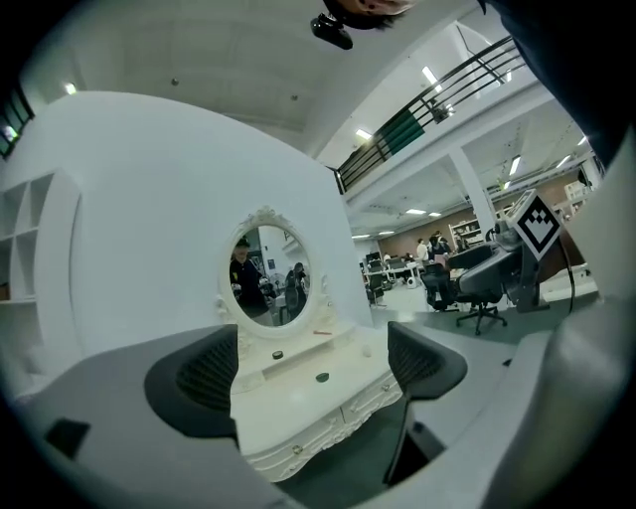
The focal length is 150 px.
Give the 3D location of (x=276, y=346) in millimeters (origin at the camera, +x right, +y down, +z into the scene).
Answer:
(-203, 489, 690)

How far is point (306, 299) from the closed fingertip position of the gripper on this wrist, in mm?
852

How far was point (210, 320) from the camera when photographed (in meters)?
0.590

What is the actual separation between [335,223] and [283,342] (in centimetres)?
97.2

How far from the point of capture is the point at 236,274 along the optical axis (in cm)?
73.6

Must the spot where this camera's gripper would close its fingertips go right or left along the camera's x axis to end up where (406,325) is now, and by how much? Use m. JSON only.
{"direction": "right", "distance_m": 0.043}

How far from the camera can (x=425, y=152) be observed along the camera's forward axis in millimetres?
2167

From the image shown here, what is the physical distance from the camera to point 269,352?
66.1cm

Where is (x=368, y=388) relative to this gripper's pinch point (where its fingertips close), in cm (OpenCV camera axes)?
(19.5, 47.7, 33.8)

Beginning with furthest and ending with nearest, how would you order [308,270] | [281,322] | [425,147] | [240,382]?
[425,147], [308,270], [281,322], [240,382]

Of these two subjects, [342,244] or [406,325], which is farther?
[342,244]

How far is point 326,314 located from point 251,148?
1.387m

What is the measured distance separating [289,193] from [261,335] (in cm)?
96.7

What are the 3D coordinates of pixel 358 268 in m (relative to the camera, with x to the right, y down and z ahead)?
(0.357, 0.143, 1.240)

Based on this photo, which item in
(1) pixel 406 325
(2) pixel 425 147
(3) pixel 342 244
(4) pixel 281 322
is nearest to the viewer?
(1) pixel 406 325

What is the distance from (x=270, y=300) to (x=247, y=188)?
73.5 centimetres

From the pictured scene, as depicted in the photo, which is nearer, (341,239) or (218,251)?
(218,251)

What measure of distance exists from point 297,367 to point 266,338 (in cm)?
21.4

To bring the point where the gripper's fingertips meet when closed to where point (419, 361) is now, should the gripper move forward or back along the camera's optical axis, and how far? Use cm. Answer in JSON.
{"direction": "back", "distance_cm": 5.8}

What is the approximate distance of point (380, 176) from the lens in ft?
9.509

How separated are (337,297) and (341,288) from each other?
0.079 m

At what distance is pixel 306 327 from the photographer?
81.2 cm

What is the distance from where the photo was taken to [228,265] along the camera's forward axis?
0.702 m

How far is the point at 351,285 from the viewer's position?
1.130 m

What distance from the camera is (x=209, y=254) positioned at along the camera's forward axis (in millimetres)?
675

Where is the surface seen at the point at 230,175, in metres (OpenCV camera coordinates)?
(-0.576, -0.515, 0.864)

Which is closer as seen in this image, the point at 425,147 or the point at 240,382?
the point at 240,382
